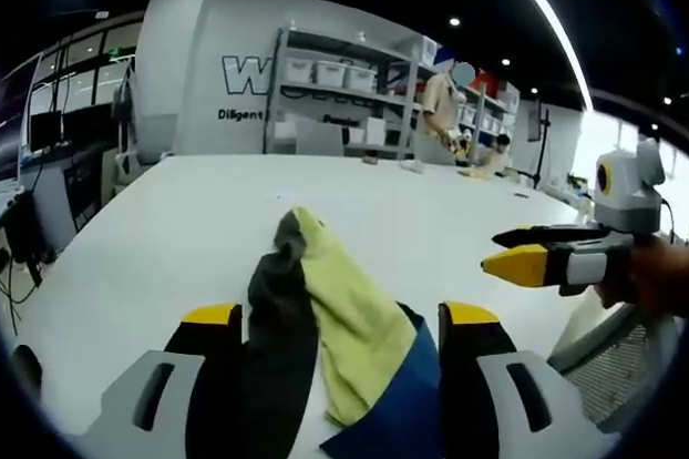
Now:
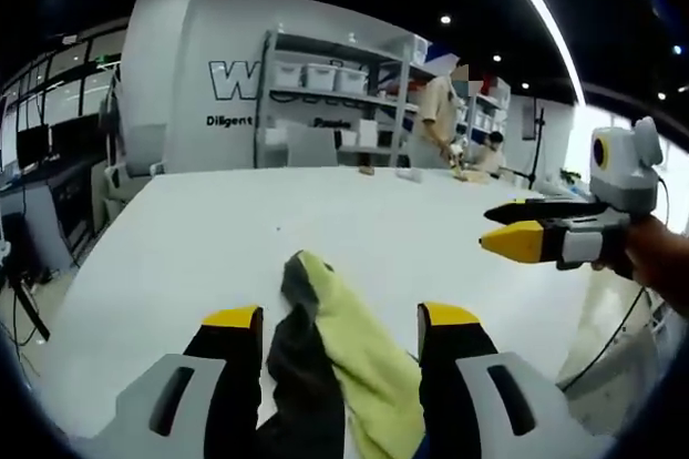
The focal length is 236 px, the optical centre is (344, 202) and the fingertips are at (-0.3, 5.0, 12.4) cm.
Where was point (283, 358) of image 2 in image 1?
[262, 281]
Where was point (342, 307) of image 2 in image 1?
[329, 253]
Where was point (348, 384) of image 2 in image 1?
[324, 318]
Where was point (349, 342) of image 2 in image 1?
[332, 282]
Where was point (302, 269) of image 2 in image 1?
[295, 221]
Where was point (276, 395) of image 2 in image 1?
[252, 321]
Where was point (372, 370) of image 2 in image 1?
[353, 310]
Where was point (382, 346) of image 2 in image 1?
[366, 289]
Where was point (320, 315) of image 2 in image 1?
[306, 258]
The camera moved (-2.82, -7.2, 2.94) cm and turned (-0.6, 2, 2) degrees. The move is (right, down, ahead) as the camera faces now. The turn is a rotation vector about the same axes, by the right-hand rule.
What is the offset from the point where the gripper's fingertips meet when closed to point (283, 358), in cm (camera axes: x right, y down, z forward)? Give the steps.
Match in image 1: (262, 281)
Lens distortion: too large to triangulate
Estimated depth ≈ 19.3 cm
Right of the camera ≈ -6.2 cm
Down from the camera ≈ 15.7 cm
Offset = (right, down, depth) - fingertips = (-6.2, 15.7, 19.3) - (-0.3, 5.0, 12.4) = (-5.9, 10.7, 6.9) cm
Between the fingers? no
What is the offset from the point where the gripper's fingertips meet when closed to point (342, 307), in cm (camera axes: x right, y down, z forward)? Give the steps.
Match in image 1: (329, 253)
Lens distortion: too large to triangulate
Estimated depth ≈ 29.7 cm
Right of the camera ≈ -0.2 cm
Down from the camera ≈ 14.2 cm
Offset = (right, down, depth) - fingertips = (-0.2, 14.2, 29.7) - (-0.3, 5.0, 12.4) = (0.1, 9.2, 17.3) cm
Between the fingers? no
